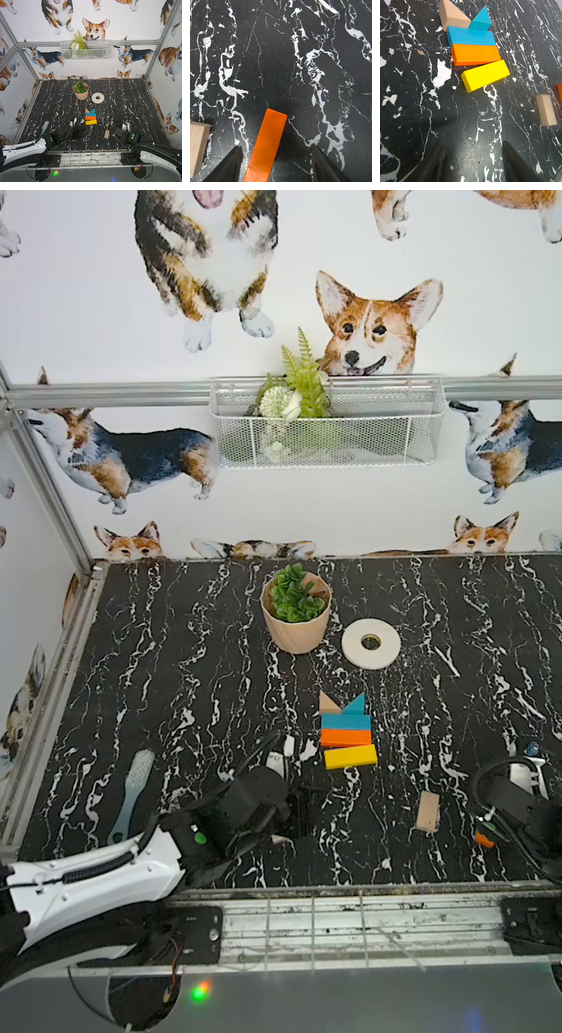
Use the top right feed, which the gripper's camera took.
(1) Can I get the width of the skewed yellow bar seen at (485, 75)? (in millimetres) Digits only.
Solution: 30
